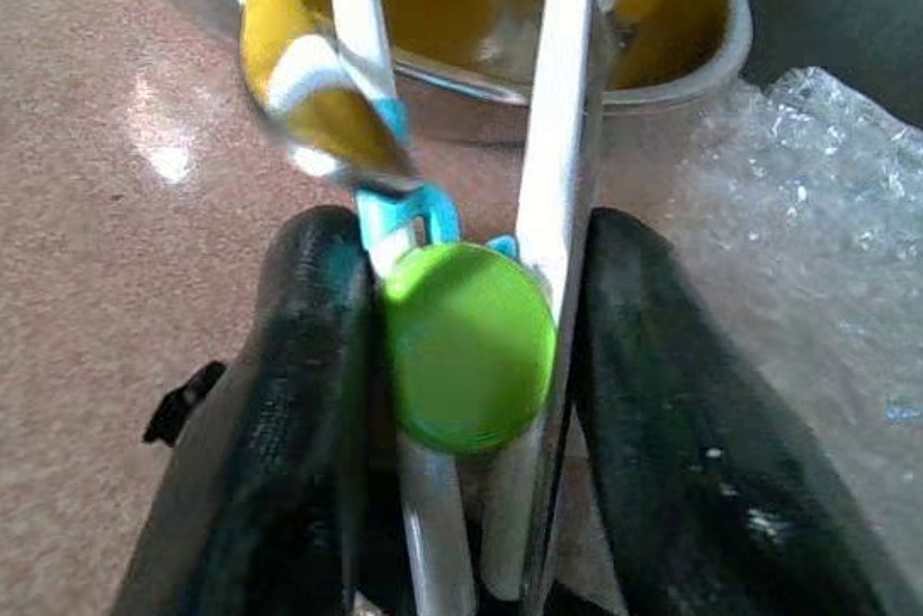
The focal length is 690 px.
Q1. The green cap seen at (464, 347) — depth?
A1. 8.0 cm

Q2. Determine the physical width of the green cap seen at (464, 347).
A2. 1.9 cm

